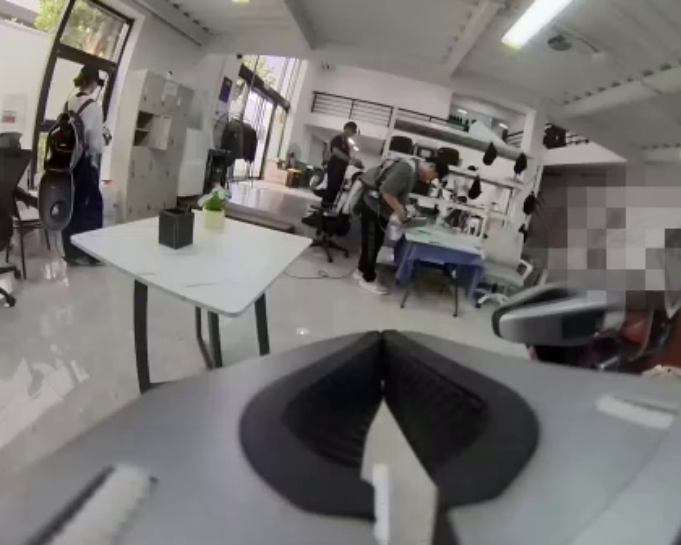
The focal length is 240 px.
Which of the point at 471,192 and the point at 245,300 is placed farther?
the point at 471,192

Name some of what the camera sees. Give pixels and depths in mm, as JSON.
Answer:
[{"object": "table", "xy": [232, 265], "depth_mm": 771}, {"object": "pen holder", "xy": [177, 229], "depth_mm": 748}]

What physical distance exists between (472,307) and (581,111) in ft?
10.227

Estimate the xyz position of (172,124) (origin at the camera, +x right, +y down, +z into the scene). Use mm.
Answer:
(-2363, -1859, 2622)

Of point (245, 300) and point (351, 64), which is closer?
point (245, 300)

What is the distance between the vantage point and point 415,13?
58.65 inches

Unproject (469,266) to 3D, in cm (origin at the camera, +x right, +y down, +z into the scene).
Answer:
(125.2, -1.6, 221.4)

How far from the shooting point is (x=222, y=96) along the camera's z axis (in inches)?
146.51

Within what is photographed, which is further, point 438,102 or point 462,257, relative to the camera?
point 438,102

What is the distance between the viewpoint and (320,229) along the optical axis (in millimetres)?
3018

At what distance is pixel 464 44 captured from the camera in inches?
62.45

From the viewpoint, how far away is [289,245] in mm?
1065

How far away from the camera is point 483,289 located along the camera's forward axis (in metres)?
2.596

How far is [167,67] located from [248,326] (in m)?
3.798

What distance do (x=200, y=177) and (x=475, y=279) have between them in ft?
13.507

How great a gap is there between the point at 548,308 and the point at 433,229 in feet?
8.729

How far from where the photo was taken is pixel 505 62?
1800 mm

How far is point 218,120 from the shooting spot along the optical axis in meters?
3.869
